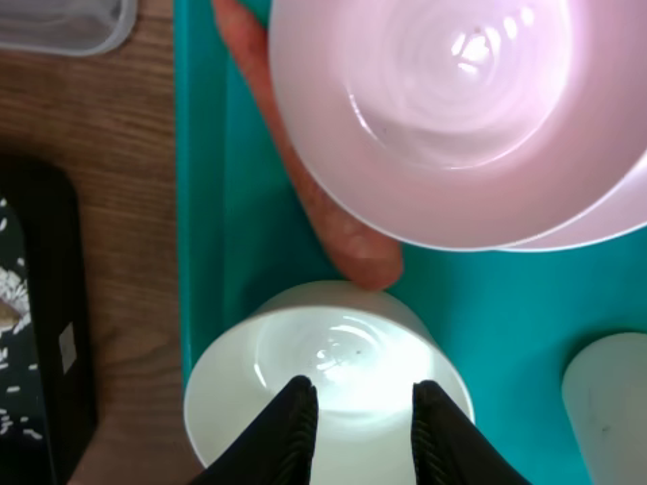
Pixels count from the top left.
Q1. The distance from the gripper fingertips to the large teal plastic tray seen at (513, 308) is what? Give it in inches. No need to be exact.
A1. roughly 5 in

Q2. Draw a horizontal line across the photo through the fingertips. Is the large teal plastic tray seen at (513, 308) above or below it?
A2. above

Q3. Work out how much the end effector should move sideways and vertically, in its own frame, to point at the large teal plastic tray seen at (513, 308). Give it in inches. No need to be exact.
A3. right: 3 in, down: 2 in

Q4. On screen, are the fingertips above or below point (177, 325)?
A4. below

